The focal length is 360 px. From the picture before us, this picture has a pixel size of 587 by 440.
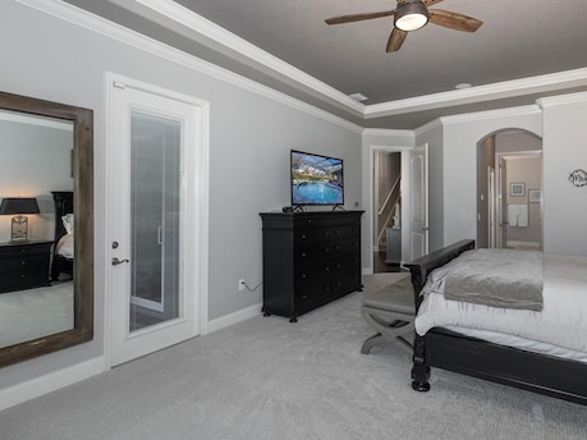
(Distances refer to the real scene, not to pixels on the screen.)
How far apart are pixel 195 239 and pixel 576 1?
3.68m

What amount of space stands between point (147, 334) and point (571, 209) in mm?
4870

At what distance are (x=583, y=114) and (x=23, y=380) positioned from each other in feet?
19.3

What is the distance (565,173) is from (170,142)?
4.58m

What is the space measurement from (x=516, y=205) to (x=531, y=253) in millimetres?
6898

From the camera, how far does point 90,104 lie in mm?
2766

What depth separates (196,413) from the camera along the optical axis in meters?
2.31

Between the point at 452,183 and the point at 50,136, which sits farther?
the point at 452,183

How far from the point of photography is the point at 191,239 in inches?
141

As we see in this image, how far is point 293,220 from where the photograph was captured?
387 cm

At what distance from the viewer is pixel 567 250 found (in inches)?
166

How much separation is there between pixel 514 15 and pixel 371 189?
3.83m

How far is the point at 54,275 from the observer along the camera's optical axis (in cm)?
272

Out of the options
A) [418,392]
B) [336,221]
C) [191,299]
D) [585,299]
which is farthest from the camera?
[336,221]

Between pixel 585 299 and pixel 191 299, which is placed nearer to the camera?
pixel 585 299

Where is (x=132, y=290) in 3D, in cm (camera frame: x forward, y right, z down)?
(316, -128, 56)

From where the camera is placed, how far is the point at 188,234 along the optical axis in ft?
11.7

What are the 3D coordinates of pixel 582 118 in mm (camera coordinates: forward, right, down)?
(4018, 3555, -1250)

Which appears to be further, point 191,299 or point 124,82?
point 191,299

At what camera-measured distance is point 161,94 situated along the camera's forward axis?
3206mm

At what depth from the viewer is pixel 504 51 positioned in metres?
3.23

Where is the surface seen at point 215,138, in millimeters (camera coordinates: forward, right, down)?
(3664, -745, -810)

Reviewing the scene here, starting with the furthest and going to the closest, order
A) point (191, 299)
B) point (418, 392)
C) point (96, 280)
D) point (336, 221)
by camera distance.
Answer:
point (336, 221), point (191, 299), point (96, 280), point (418, 392)
